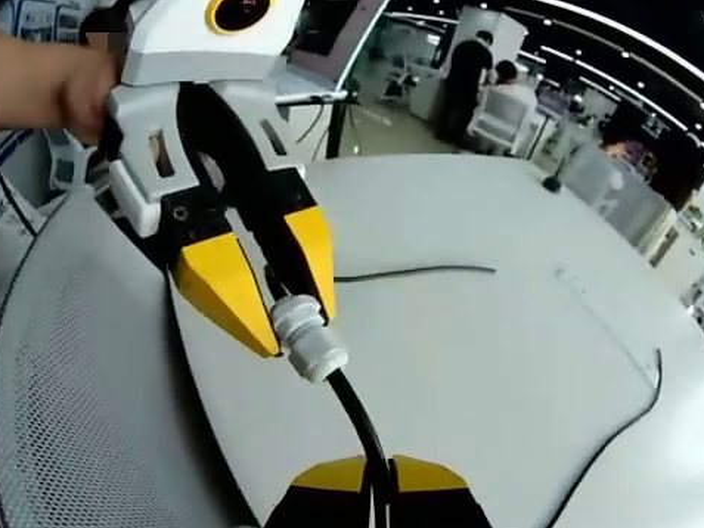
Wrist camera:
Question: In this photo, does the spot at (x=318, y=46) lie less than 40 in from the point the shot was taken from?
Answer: Yes.

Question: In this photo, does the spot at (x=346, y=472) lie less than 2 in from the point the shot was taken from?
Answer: No.

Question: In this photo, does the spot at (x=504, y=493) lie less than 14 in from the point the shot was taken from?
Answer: Yes.

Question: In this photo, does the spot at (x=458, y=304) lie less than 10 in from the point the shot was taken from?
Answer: No.

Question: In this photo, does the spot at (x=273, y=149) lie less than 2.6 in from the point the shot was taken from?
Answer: No.

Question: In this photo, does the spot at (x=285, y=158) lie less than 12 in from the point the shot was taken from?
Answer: Yes.

